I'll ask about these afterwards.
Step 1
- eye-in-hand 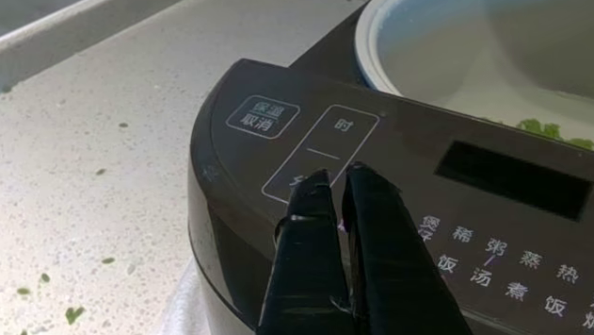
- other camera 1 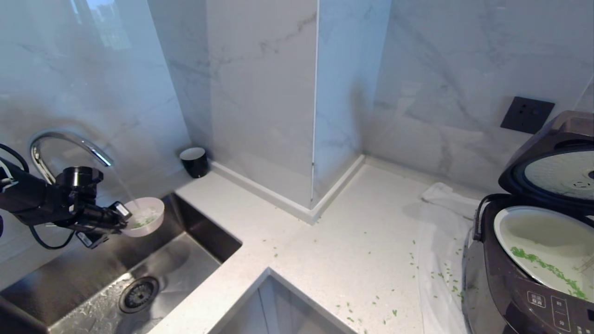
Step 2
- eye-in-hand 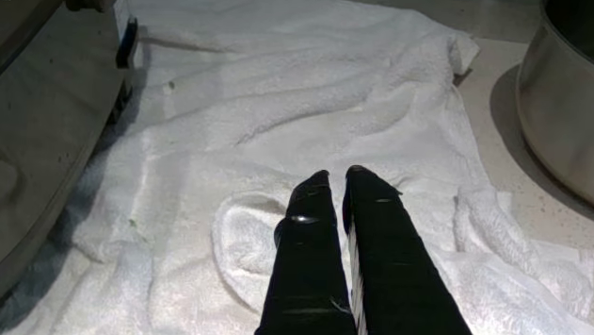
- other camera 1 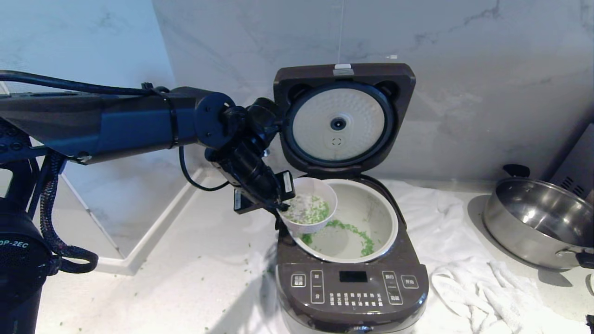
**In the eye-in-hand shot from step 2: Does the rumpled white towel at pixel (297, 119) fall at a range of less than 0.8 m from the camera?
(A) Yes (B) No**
A

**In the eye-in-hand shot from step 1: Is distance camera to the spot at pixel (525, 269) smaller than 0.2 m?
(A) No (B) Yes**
B

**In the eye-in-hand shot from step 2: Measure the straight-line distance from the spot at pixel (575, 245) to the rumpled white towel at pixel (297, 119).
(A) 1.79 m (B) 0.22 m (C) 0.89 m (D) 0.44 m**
B

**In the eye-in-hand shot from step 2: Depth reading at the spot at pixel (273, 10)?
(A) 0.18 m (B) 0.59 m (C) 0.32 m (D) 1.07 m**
B

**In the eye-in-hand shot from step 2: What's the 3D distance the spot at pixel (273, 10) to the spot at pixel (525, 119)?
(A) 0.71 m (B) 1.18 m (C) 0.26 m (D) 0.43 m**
C

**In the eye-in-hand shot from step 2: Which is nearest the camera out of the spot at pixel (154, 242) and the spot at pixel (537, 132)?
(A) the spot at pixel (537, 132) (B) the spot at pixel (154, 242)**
B

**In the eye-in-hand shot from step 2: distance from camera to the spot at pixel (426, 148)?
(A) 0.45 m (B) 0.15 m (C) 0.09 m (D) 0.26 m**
A

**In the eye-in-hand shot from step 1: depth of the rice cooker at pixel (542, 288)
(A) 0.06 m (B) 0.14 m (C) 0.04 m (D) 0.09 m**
B

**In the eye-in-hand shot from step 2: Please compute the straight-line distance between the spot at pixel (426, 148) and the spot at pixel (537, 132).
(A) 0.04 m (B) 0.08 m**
B

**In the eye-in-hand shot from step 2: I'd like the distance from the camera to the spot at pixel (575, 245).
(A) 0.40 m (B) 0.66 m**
A

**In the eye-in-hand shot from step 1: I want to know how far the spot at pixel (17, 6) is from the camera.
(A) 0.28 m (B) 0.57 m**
B

